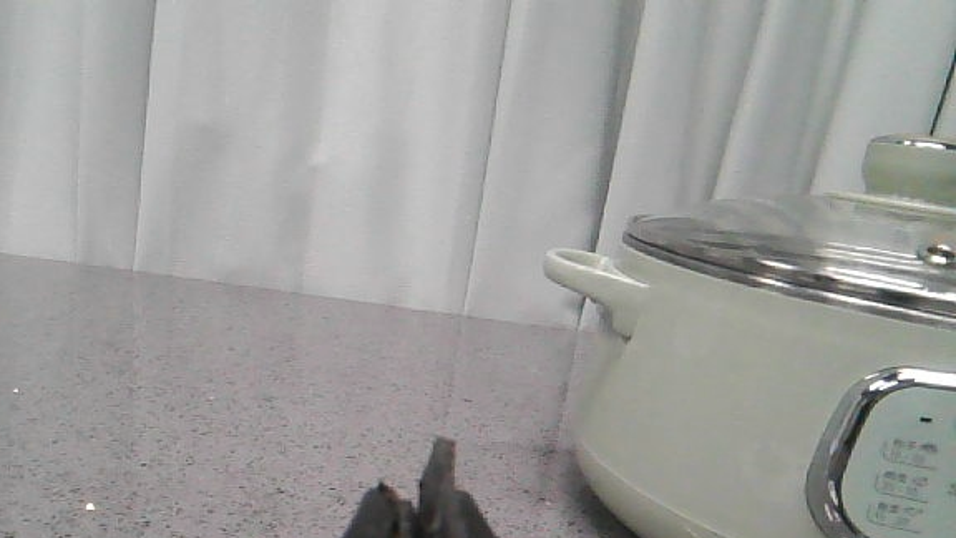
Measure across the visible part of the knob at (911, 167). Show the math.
Actual span ≈ 2.5 cm
Opposite edges: (906, 196), (917, 136)
Span in pixels = √((917 - 906)² + (196 - 136)²) = 61 px
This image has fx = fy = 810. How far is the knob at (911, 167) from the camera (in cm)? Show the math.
Distance = focal length × actual span / span in pixels = 810 × 2.5 / 61 = 33.2 cm
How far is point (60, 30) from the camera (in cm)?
71.0
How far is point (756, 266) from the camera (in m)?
0.30
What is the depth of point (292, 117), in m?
0.74
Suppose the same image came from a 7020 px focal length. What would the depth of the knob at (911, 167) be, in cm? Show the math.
Distance = focal length × actual span / span in pixels = 7020 × 2.5 / 61 = 287.7 cm
